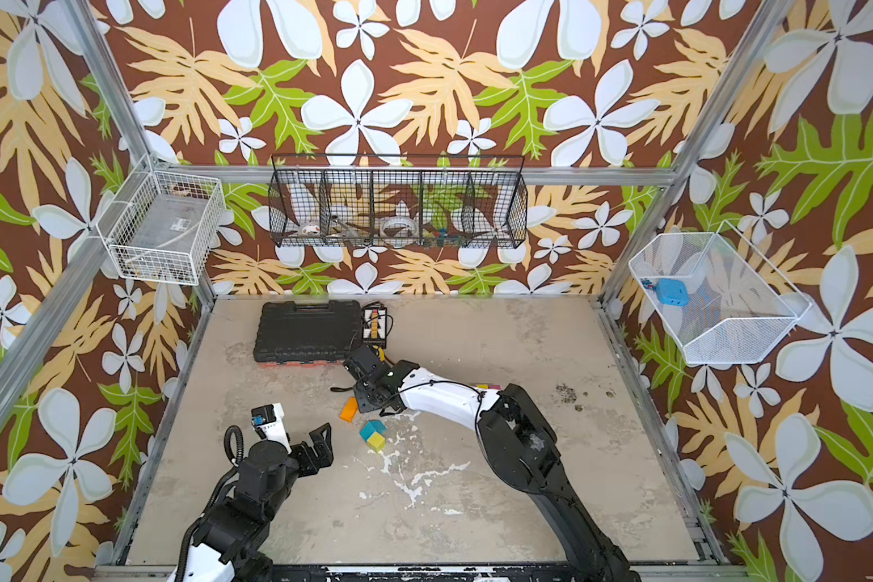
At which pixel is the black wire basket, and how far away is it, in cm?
(324, 201), 98.0 cm
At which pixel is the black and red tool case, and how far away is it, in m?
(287, 332), 1.097 m
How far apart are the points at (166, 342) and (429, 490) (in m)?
0.736
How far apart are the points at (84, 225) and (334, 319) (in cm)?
57.3
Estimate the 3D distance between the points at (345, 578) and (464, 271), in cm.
82.5
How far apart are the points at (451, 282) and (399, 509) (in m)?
0.660
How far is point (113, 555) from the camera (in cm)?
83.9
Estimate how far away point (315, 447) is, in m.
0.725
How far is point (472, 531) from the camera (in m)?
0.828
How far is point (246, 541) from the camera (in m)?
0.566
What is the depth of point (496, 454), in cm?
59.0
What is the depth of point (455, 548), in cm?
80.6
